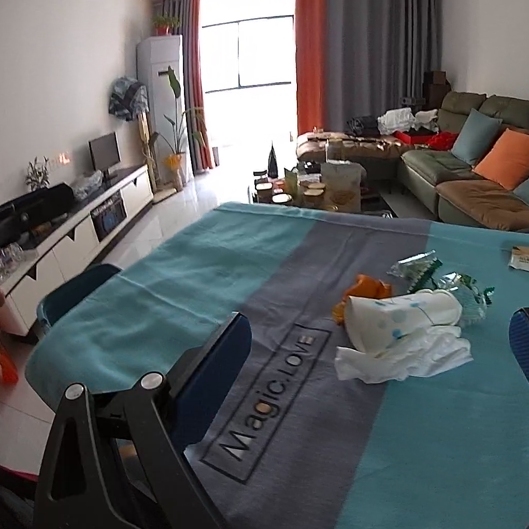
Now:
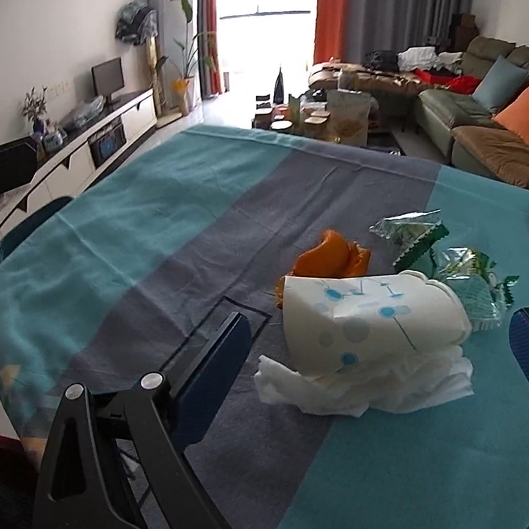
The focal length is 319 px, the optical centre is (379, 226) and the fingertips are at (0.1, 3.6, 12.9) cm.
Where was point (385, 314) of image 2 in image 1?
[413, 306]
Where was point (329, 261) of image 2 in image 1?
[366, 292]
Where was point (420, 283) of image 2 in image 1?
[430, 294]
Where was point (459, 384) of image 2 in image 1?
[463, 354]
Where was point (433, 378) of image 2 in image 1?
[445, 350]
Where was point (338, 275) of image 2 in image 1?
[376, 298]
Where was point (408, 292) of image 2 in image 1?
[423, 294]
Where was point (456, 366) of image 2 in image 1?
[459, 342]
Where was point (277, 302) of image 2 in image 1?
[337, 321]
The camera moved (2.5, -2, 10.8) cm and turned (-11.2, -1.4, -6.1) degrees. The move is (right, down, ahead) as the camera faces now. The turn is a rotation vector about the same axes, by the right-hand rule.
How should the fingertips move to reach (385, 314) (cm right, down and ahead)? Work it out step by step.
Match in image 1: (413, 306)
Lens distortion: small
Corrected for the turn = (413, 306) rotated by (11.2, 1.4, 6.1) degrees = (415, 246)
Shift in y = 246 − 314 = -68 px
Pixels from centre = 246 − 226 = 20 px
Depth = (focal length × move down − pixels from centre × move ahead) ÷ shift = (319 × (-2) − 20 × 10.8) ÷ (-68) = (-638 − 216) ÷ (-68) = -854 ÷ (-68) = 12.6 cm
Right of the camera = (x − centre x) × depth ÷ focal length = (385 − 379) × 12.6 ÷ 319 = 0.2 cm
Down from the camera = (y − centre y) × depth ÷ focal length = (314 − 226) × 12.6 ÷ 319 = 3.5 cm
Offset = (right, down, depth) − fingertips = (0.2, 3.5, 12.6) − (0.1, 3.6, 12.9) = (0.1, -0.1, -0.3) cm
Between the fingers? yes
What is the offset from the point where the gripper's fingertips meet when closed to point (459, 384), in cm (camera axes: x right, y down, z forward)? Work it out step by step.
Match in image 1: (463, 354)
Lens distortion: large, but it has little effect on this depth
Corrected for the turn = (463, 354) rotated by (11.2, 1.4, 6.1) degrees = (456, 295)
Shift in y = 295 − 384 = -89 px
Pixels from centre = 295 − 226 = 69 px
Depth = (focal length × move down − pixels from centre × move ahead) ÷ shift = (319 × (-2) − 69 × 10.8) ÷ (-89) = (-638 − 745.2) ÷ (-89) = -1383.2 ÷ (-89) = 15.5 cm
Right of the camera ≈ 4.4 cm
Down from the camera ≈ 8.6 cm
Offset = (right, down, depth) − fingertips = (4.4, 8.6, 15.5) − (0.1, 3.6, 12.9) = (4.3, 5.0, 2.6) cm
Between the fingers? no
